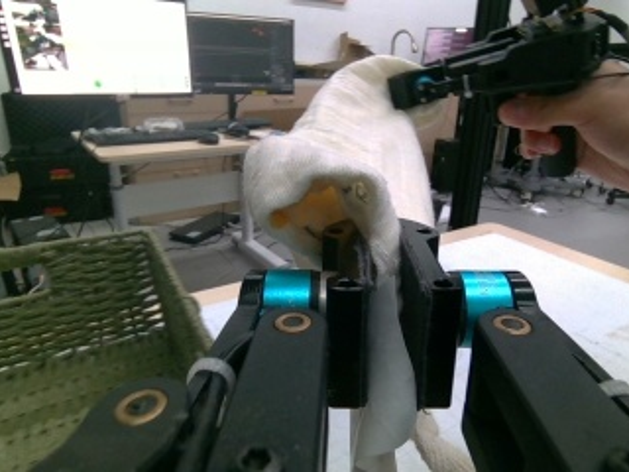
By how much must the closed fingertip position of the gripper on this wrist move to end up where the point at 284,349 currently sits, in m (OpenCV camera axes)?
(-0.020, 0.010, -0.048)

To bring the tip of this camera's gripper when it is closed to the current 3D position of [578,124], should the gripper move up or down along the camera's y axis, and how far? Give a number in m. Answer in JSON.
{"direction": "up", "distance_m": 0.080}

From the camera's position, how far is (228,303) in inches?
20.94

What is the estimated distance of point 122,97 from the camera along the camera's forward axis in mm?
1688

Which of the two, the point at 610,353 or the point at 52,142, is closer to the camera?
the point at 610,353

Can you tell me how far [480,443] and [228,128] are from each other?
1896 millimetres

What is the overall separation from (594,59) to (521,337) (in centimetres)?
25.6

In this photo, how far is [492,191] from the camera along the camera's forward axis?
3.597 metres

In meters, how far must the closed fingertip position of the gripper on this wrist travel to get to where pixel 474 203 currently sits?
1.713

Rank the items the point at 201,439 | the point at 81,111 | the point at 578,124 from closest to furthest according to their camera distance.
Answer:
the point at 201,439
the point at 578,124
the point at 81,111

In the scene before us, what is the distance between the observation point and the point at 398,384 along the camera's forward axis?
8.4 centimetres

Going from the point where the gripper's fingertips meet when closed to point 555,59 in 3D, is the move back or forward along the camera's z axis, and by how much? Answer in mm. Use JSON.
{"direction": "forward", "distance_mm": 134}

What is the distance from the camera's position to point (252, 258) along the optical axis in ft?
7.348

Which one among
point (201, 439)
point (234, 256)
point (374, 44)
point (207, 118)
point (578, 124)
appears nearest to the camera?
point (201, 439)

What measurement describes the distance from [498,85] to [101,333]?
40.9 centimetres

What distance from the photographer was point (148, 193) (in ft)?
6.303

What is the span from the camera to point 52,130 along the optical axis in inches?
106.49

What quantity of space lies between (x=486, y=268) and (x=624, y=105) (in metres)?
0.412

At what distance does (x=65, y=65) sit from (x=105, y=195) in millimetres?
1273

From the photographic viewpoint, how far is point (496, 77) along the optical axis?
26.0 centimetres

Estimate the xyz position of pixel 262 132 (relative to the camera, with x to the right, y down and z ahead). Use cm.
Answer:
(-23.1, -46.3, 192.8)

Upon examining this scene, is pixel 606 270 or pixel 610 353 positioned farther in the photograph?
pixel 606 270

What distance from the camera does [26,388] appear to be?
38.4cm

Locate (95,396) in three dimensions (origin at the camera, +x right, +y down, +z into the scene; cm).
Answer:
(-19.2, 14.0, 38.1)

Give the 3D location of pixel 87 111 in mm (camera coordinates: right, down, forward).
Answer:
(-1407, -776, 2704)

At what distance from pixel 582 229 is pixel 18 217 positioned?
3.617 m
